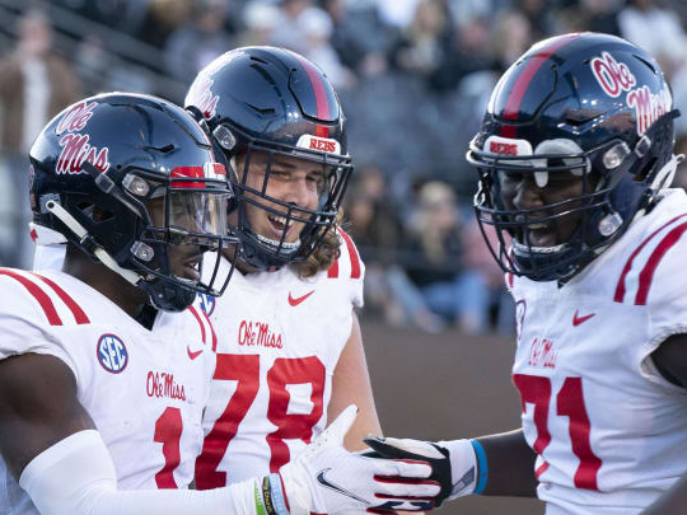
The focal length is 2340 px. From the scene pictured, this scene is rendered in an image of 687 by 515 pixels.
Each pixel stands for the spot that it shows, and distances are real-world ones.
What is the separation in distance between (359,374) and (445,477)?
1015 millimetres

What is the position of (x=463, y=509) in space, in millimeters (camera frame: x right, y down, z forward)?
(589, 1235, 11470)

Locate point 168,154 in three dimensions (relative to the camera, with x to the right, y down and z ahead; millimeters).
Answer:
(-450, -265, 6011)

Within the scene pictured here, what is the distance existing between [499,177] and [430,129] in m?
13.2

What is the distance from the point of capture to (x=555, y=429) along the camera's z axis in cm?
567

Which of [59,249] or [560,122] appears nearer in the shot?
[560,122]

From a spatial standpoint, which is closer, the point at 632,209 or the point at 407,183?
the point at 632,209

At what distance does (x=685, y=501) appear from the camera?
4611 mm

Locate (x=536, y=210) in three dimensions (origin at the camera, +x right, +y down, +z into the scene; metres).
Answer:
(0.45, -0.11, 5.46)

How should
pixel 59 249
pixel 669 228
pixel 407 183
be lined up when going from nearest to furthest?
pixel 669 228 < pixel 59 249 < pixel 407 183

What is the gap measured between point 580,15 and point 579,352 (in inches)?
581

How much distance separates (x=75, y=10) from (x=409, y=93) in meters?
2.76

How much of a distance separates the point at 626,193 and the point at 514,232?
31cm

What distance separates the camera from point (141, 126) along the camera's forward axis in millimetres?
6057

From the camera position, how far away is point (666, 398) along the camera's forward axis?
203 inches

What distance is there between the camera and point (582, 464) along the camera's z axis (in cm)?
551

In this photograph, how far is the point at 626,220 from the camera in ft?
18.2

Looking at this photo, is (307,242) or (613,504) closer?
(613,504)

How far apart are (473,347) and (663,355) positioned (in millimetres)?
7220

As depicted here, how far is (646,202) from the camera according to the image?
5.65 metres

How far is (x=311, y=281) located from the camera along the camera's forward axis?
7.11 meters

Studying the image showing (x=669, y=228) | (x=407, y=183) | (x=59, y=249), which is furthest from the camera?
(x=407, y=183)

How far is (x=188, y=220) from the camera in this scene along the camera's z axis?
602 cm
